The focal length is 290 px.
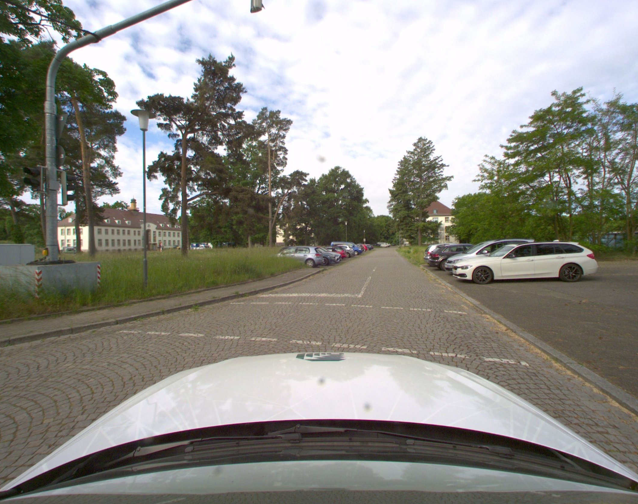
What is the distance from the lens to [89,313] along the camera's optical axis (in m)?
6.91

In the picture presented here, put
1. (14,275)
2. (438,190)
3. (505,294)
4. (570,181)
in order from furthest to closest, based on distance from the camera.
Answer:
(438,190) → (570,181) → (505,294) → (14,275)

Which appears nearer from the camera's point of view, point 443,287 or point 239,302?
point 239,302

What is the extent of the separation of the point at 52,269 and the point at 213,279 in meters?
4.48

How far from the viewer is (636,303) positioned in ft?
22.5

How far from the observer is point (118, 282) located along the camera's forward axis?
8.74 metres

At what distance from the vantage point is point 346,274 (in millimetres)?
15457

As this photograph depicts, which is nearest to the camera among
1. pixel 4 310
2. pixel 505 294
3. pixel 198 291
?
pixel 4 310

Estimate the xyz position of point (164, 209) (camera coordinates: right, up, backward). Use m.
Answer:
(-35.05, 9.53, -65.59)

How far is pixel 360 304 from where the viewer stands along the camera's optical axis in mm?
7557

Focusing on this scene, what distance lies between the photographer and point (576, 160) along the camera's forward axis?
15.9 meters

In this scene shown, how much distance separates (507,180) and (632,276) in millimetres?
9173

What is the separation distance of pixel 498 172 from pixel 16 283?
2398 centimetres

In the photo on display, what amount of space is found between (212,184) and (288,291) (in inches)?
637

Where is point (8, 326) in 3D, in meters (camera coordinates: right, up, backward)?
(-6.24, -1.48, -5.86)

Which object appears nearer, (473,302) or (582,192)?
(473,302)

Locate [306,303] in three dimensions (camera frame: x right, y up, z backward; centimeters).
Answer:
(-34, -136, -792)

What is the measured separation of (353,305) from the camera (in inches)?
294

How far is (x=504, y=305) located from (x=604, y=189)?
56.6 feet

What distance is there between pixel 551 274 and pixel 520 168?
14625 millimetres

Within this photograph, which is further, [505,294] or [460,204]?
[460,204]

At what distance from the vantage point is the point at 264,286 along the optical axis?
10.8 meters

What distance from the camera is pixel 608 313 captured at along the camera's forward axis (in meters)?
6.04
